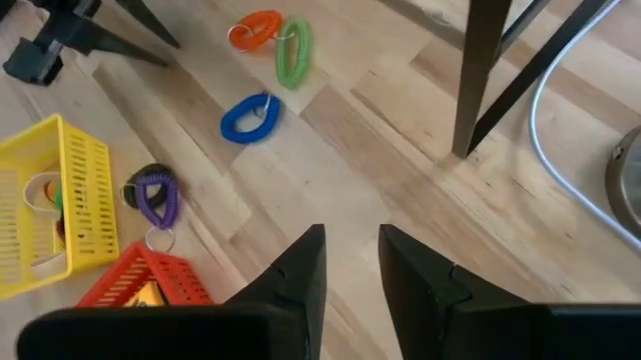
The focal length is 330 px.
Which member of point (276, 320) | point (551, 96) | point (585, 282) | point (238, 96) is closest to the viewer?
point (276, 320)

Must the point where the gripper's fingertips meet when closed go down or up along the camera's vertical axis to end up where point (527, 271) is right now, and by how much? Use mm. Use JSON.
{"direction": "down", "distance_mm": 42}

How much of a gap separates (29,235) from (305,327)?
413 mm

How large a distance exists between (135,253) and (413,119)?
0.788ft

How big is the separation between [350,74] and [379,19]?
5.3cm

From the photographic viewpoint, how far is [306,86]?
288 mm

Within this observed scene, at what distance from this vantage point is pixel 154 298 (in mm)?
259

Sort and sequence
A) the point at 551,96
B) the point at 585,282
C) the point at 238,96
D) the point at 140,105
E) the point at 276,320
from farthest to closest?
the point at 140,105 > the point at 238,96 > the point at 551,96 > the point at 585,282 > the point at 276,320

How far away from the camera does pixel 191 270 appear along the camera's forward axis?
290 mm

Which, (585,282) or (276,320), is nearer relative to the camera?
(276,320)

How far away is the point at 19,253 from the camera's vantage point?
12.78 inches

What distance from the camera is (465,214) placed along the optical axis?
23.1 cm

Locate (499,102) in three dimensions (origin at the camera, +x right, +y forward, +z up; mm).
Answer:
(124, 234, 56)

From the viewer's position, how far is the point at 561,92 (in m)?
0.22

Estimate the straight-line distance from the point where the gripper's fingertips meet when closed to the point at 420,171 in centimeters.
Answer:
15.1

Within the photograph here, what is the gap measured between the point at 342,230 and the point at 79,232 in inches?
9.16

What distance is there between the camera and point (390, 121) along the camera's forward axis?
0.26 m

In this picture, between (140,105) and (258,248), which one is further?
(140,105)

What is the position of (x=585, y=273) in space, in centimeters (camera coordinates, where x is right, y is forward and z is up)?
(16.3, 20.3, -5.9)

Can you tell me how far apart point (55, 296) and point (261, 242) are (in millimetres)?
255

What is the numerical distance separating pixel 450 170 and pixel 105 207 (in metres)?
0.33

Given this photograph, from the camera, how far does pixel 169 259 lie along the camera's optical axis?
0.27 meters

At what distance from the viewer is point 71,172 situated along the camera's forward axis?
296mm

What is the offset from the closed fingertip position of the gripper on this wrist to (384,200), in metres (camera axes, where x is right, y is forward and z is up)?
(0.033, 0.142, 0.003)

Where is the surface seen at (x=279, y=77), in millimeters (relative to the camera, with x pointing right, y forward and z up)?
(-43, 295, 94)

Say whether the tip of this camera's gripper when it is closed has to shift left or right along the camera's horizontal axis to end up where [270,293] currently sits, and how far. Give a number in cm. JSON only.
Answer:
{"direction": "left", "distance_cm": 2.1}

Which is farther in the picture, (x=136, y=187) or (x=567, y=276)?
(x=136, y=187)
